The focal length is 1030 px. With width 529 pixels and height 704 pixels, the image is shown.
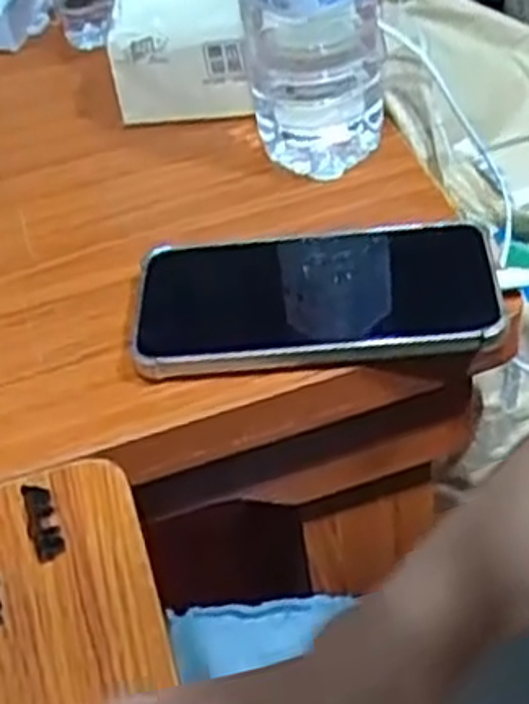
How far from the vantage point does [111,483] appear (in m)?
0.43

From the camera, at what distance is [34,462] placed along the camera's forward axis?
1.448ft

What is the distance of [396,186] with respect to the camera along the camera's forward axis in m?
0.55

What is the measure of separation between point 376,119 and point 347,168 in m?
0.03

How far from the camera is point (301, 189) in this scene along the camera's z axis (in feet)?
1.83

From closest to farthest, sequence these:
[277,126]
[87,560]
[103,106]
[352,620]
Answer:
[352,620] < [87,560] < [277,126] < [103,106]

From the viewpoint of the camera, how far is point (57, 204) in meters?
0.58

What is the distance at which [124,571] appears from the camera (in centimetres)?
40.0

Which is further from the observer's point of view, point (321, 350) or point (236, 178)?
point (236, 178)

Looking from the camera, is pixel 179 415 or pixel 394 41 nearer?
pixel 179 415

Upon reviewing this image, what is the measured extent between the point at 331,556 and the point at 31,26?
41.2cm

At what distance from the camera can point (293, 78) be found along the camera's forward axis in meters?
0.53

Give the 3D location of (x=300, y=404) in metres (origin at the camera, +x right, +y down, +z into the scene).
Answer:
(0.016, 0.023, 0.465)

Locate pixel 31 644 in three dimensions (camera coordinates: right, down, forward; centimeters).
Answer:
(-8.4, 10.7, 38.2)

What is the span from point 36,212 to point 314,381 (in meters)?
0.21

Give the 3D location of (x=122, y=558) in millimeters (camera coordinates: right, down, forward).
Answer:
(-55, 80, 404)

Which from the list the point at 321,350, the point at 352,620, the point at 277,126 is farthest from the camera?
the point at 277,126

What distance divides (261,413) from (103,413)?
0.229ft

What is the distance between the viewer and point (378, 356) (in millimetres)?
456

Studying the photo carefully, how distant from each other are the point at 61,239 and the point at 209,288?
0.269 ft

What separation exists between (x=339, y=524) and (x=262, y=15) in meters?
0.30

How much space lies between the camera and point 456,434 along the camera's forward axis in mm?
550

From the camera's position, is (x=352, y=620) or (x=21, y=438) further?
(x=21, y=438)
